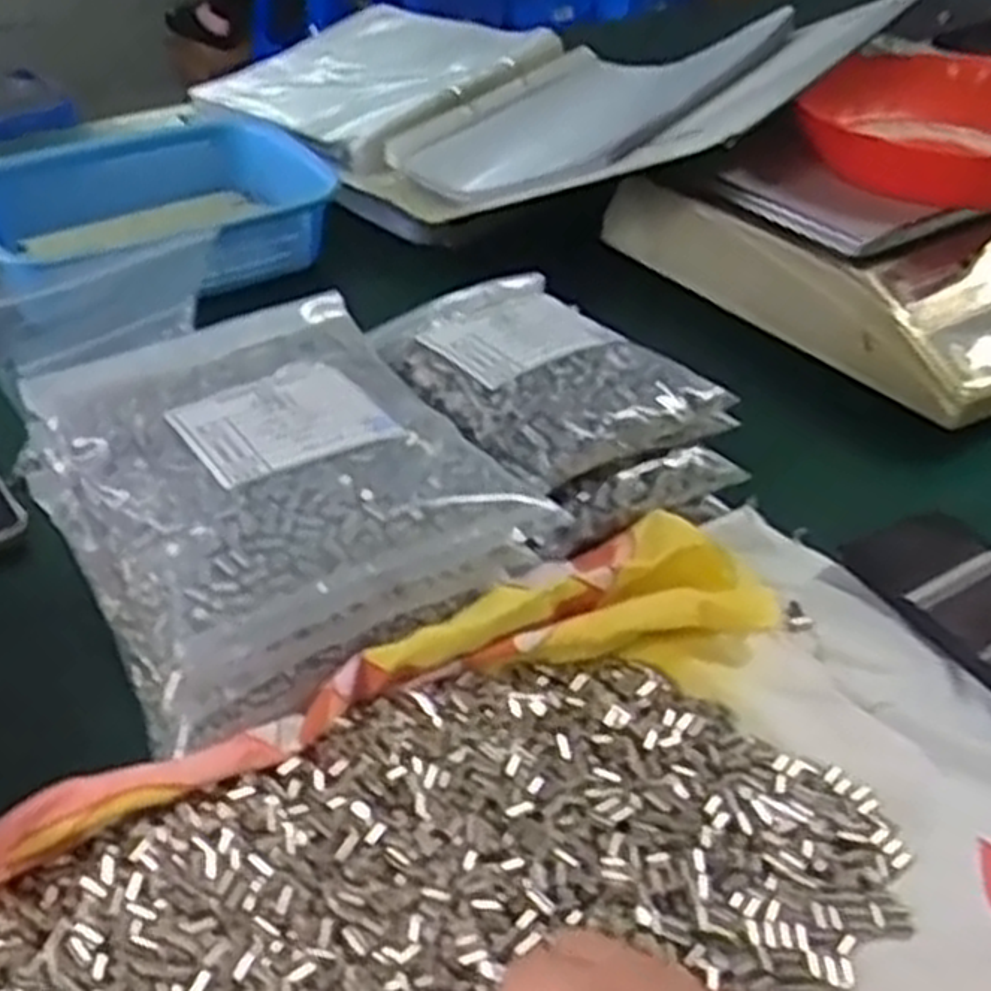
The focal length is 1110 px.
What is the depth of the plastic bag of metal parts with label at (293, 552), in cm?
57.0
